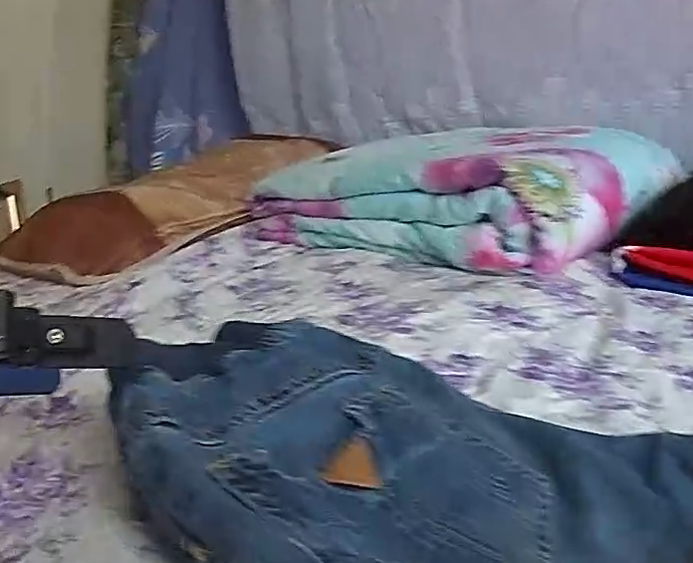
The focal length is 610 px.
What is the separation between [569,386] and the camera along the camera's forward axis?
351 millimetres

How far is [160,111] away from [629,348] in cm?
142.7

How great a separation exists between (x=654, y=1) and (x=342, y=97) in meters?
0.578

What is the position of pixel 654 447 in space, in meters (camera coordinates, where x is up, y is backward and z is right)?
(-0.066, -0.223, 0.126)

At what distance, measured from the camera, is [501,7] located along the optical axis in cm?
89.8

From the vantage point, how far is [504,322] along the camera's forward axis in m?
0.428

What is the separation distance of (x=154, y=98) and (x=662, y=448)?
5.219 ft

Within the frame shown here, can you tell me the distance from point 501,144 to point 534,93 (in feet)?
0.875

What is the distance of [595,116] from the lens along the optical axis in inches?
33.71

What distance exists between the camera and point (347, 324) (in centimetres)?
45.3

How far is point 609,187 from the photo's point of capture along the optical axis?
0.613 m

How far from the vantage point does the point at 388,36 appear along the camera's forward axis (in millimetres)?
1031

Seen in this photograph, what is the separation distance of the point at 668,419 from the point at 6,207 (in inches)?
65.86

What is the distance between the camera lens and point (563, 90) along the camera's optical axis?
87.9 cm

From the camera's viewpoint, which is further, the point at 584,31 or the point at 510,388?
the point at 584,31

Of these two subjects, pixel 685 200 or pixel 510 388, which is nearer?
pixel 510 388

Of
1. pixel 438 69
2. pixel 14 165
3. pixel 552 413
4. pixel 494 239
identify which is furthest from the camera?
pixel 14 165

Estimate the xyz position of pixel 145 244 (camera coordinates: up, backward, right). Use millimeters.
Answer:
(54, -734, -248)

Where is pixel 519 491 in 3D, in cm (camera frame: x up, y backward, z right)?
(-8.2, -22.4, 6.7)

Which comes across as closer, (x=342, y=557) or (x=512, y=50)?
(x=342, y=557)

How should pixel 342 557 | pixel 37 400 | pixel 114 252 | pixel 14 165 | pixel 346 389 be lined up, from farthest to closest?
pixel 14 165
pixel 114 252
pixel 37 400
pixel 346 389
pixel 342 557

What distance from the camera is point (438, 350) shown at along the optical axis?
1.268 ft

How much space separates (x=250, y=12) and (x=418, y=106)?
0.440 m
